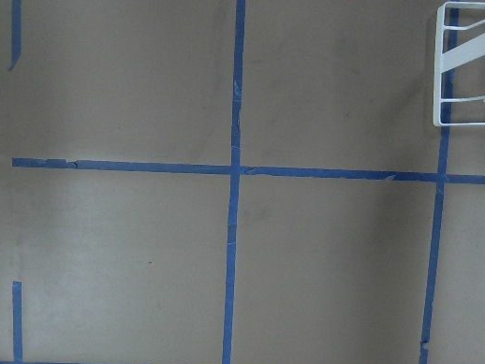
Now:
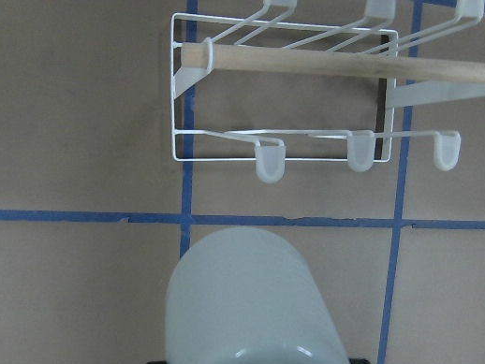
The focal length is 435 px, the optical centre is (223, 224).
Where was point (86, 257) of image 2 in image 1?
[357, 209]
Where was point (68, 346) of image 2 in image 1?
[337, 285]
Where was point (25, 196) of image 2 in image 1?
[314, 157]
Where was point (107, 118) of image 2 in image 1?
[381, 91]
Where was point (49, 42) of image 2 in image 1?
[341, 32]
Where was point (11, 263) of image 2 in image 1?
[299, 212]
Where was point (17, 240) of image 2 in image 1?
[304, 193]
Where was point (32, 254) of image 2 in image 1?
[315, 205]
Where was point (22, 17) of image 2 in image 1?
[323, 13]
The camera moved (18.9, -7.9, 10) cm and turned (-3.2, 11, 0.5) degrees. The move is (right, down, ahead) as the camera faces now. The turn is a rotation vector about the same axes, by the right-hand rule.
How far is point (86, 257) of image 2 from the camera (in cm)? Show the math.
Same point in image 1: (357, 209)
Lens distortion: small
With the camera's turn undone = (357, 209) rotated by (3.2, -11, -0.5) degrees = (270, 185)
Shift in x = 270 - 86 = 184 px
Pixels from centre = 270 - 223 = 47 px
Depth = (focal length * move right - pixels from centre * move ahead) / shift = (435 * 18.9 - 47 * 10) / 184 = (8221.5 - 470) / 184 = 7751.5 / 184 = 42.1 cm
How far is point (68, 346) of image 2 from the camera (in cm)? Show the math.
Same point in image 1: (337, 285)
Lens distortion: small
With the camera's turn undone = (337, 285) rotated by (3.2, -11, -0.5) degrees = (251, 258)
Shift in x = 251 - 68 = 183 px
Pixels from centre = 251 - 223 = 28 px
Depth = (focal length * move right - pixels from centre * move ahead) / shift = (435 * 18.9 - 28 * 10) / 183 = (8221.5 - 280) / 183 = 7941.5 / 183 = 43.4 cm
